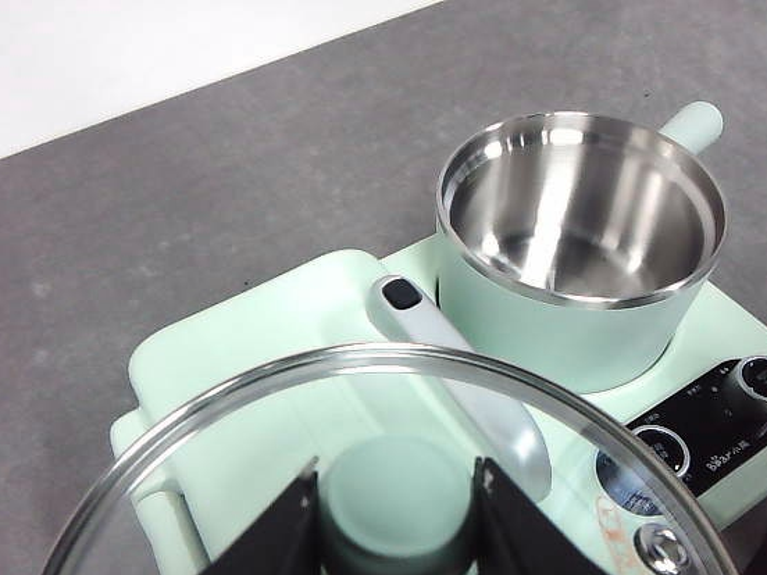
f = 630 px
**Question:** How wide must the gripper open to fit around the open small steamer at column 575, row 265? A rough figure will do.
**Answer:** 148 mm

